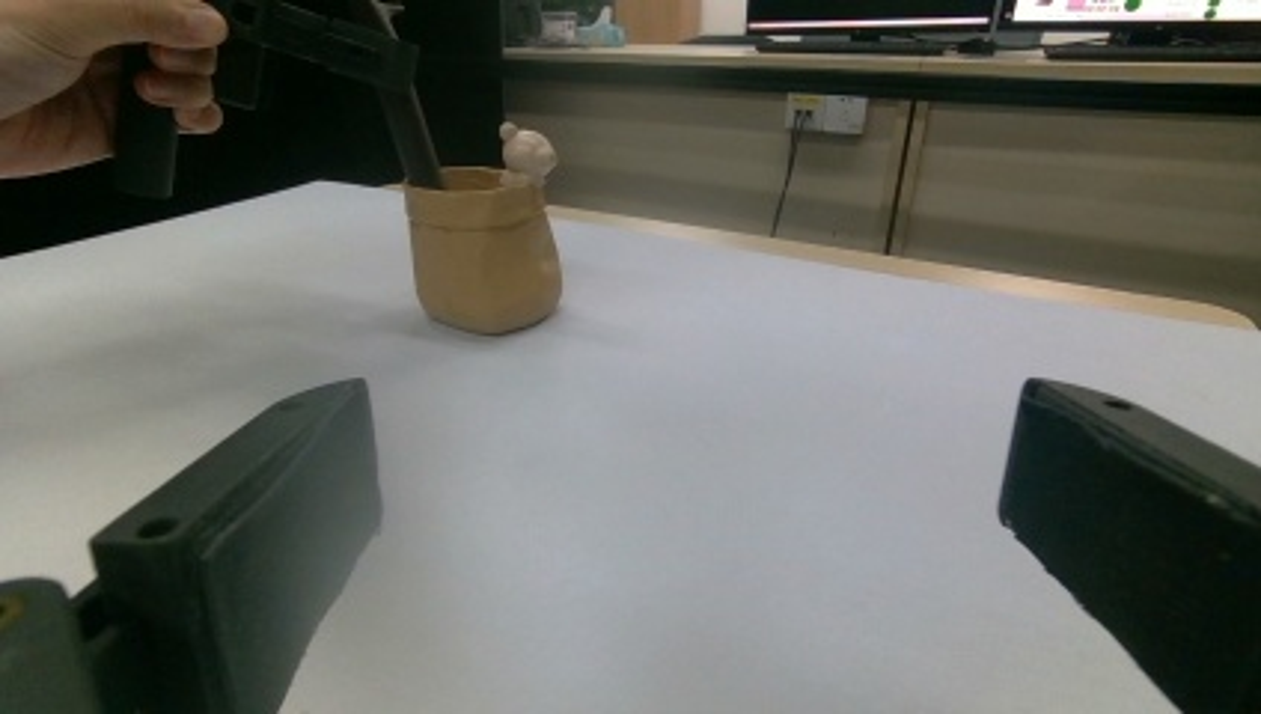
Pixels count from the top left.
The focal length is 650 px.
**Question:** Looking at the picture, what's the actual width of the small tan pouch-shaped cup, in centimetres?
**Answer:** It measures about 8 cm.

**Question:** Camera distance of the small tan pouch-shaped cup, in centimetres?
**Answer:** Approximately 33 cm.

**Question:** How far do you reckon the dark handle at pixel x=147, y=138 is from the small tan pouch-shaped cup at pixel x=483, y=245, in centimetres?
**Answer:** approx 16 cm

